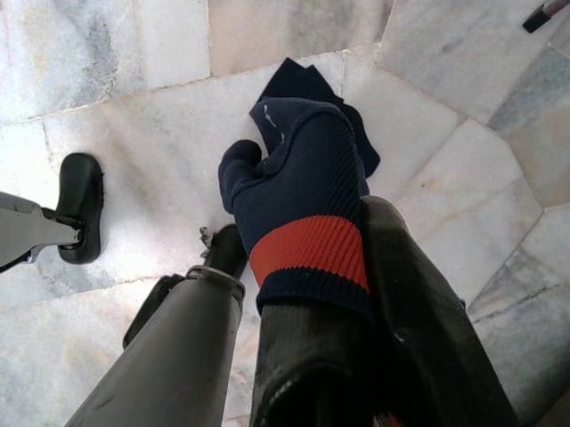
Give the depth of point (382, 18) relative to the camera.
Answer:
Roughly 59.9 cm.
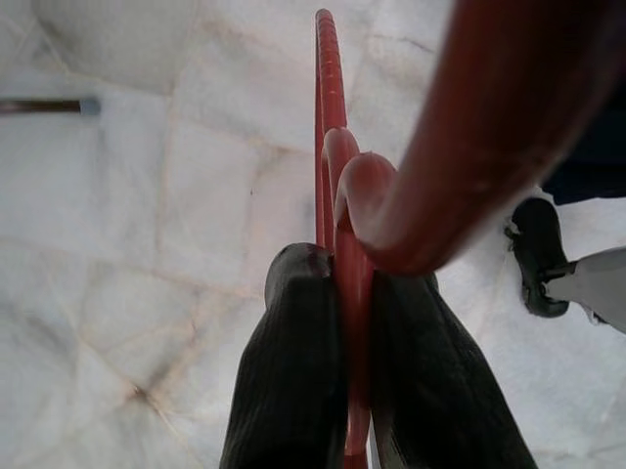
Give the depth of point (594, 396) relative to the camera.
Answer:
Roughly 70.4 cm.
